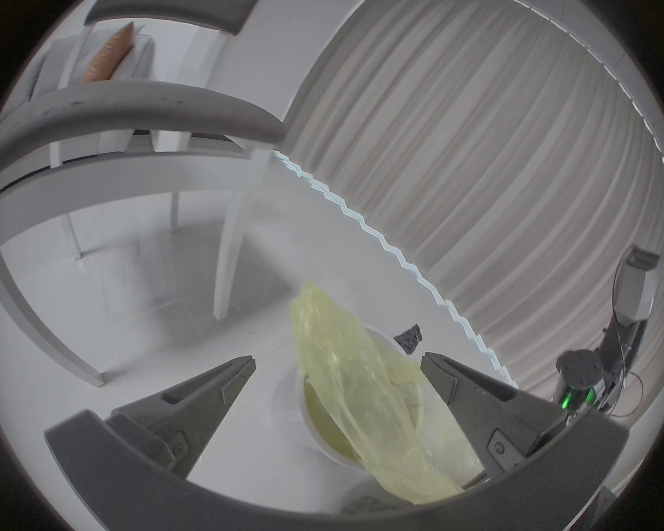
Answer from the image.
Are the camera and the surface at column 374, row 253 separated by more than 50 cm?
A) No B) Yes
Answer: B) Yes
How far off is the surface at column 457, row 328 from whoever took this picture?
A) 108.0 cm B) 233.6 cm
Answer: A) 108.0 cm
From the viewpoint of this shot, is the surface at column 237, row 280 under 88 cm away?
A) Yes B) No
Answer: A) Yes
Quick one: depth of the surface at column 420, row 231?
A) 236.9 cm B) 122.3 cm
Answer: B) 122.3 cm
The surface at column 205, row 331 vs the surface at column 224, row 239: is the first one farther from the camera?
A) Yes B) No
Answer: A) Yes
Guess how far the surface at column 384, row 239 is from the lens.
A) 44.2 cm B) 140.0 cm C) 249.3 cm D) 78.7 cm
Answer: B) 140.0 cm
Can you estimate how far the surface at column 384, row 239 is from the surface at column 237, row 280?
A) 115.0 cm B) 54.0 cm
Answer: A) 115.0 cm
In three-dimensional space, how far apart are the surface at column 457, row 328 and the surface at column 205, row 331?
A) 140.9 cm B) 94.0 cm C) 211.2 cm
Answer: A) 140.9 cm
